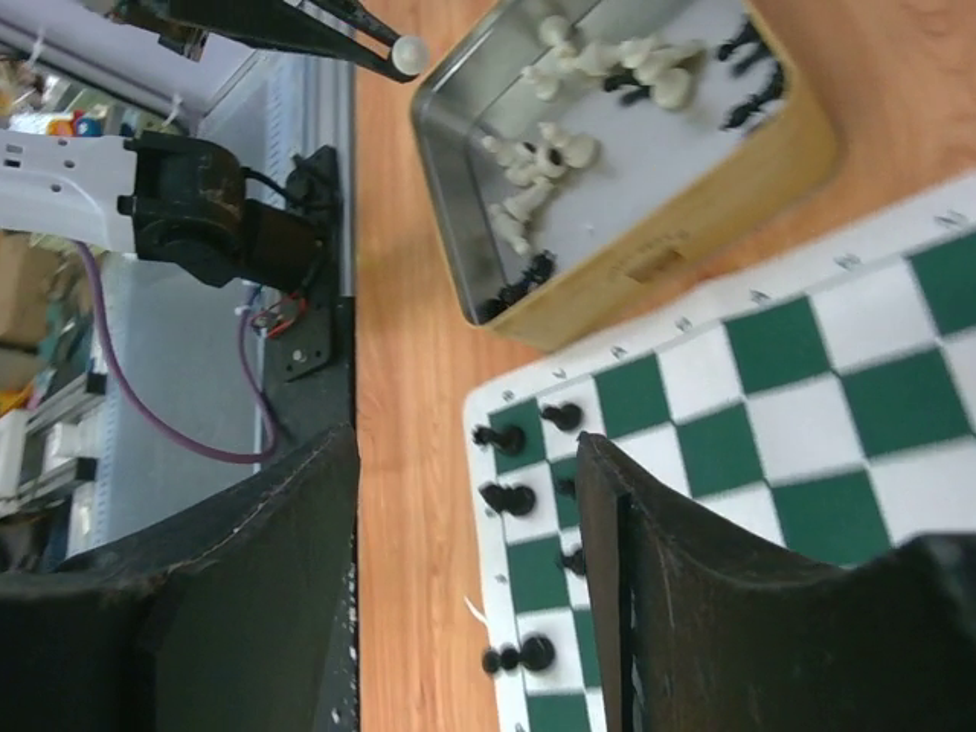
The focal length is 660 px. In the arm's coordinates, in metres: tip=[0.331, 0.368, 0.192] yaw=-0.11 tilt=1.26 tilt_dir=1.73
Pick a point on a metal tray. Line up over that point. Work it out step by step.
Metal tray: pixel (661, 145)
Where the gripper would land: (738, 492)
Gap right in the image ≈ -0.019 m
Gap up in the image ≈ 0.176 m
Image right, in the arm's axes = (cos(yaw), sin(yaw)) = (cos(-0.11), sin(-0.11)) = (0.994, -0.110)
Image up, in the arm's axes = (-sin(yaw), cos(yaw)) = (0.110, 0.994)
Move = gap right × image right + gap up × image up = -0.019 × (0.994, -0.110) + 0.176 × (0.110, 0.994) = (0.000, 0.177) m
Goal = tip + move = (0.331, 0.368) + (0.000, 0.177) = (0.331, 0.545) m
Distance to move = √(0.000² + 0.177²) = 0.177 m
Lined up before moving (within 0.02 m)? 0.177 ≥ 0.02, so no
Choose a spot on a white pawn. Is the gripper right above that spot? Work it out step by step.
White pawn: pixel (580, 145)
Where the gripper would land: (738, 492)
Gap right in the image ≈ -0.061 m
Gap up in the image ≈ 0.190 m
Image right, in the arm's axes = (cos(yaw), sin(yaw)) = (cos(-0.11), sin(-0.11)) = (0.994, -0.110)
Image up, in the arm's axes = (-sin(yaw), cos(yaw)) = (0.110, 0.994)
Move = gap right × image right + gap up × image up = -0.061 × (0.994, -0.110) + 0.190 × (0.110, 0.994) = (-0.040, 0.196) m
Goal = tip + move = (0.331, 0.368) + (-0.040, 0.196) = (0.291, 0.564) m
Distance to move = √((-0.040)² + 0.196²) = 0.200 m
Lined up (within 0.02 m)? 0.200 ≥ 0.02, so no
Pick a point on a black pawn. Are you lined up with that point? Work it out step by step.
Black pawn: pixel (561, 415)
Where the gripper would land: (738, 492)
Gap right in the image ≈ -0.084 m
Gap up in the image ≈ 0.043 m
Image right, in the arm's axes = (cos(yaw), sin(yaw)) = (cos(-0.11), sin(-0.11)) = (0.994, -0.110)
Image up, in the arm's axes = (-sin(yaw), cos(yaw)) = (0.110, 0.994)
Move = gap right × image right + gap up × image up = -0.084 × (0.994, -0.110) + 0.043 × (0.110, 0.994) = (-0.079, 0.052) m
Goal = tip + move = (0.331, 0.368) + (-0.079, 0.052) = (0.252, 0.420) m
Distance to move = √((-0.079)² + 0.052²) = 0.095 m
Lined up (within 0.02 m)? 0.095 ≥ 0.02, so no
